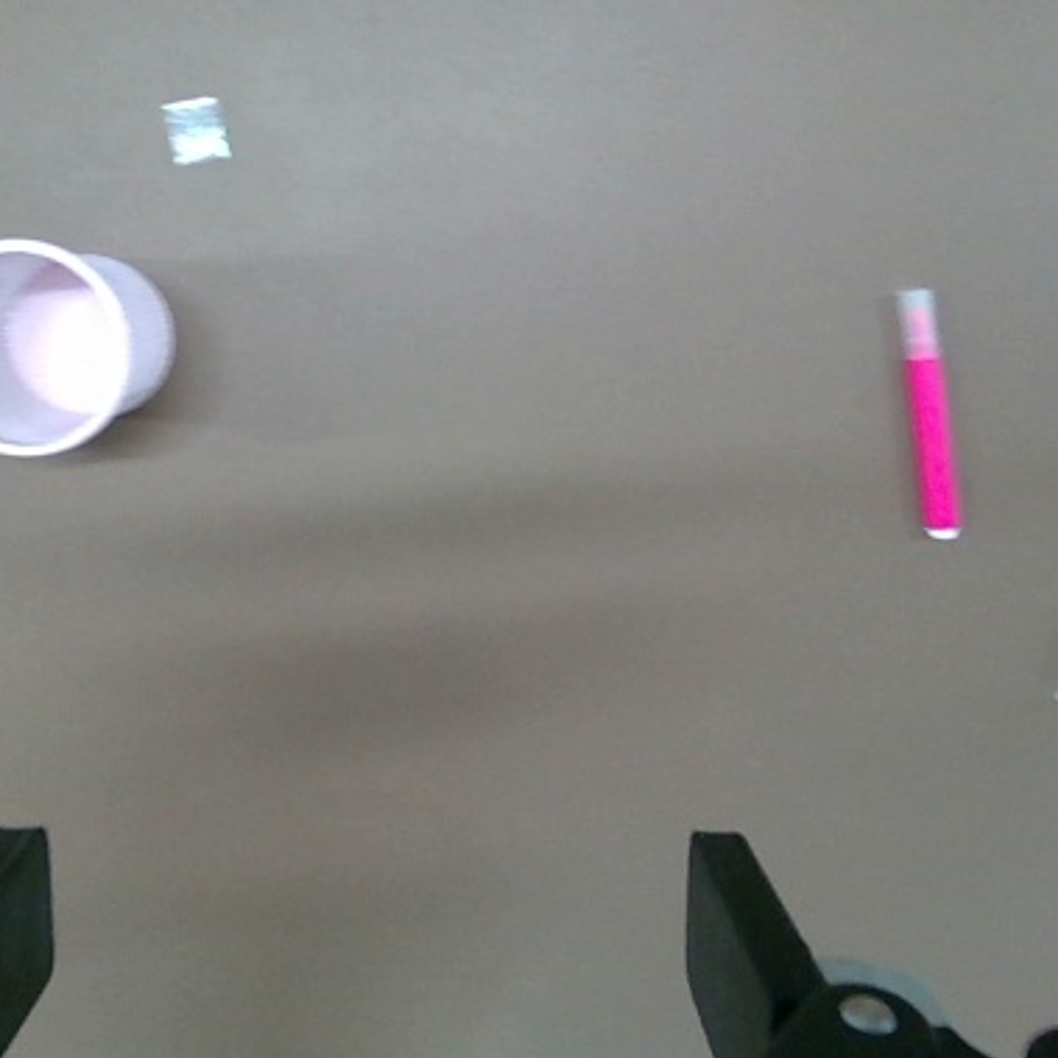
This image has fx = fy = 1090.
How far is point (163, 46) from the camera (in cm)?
52.6
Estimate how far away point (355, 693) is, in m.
0.582
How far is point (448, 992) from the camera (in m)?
0.612
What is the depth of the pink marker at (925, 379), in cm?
57.2
